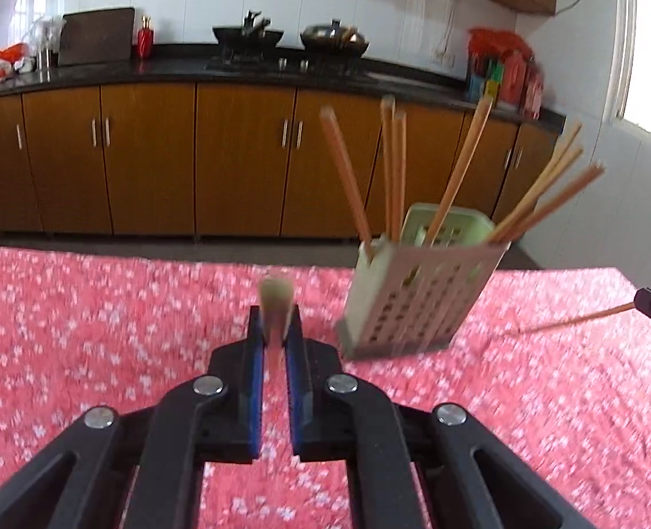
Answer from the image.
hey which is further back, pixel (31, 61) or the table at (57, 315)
Probably pixel (31, 61).
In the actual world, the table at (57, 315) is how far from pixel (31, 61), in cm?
My estimate is 188.5 cm.
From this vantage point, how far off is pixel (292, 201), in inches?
The depth is 60.9 in.
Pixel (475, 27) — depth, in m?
Looks like 1.757 m.
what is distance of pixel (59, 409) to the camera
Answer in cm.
Looks like 22.6 cm.
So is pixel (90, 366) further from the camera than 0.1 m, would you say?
Yes.
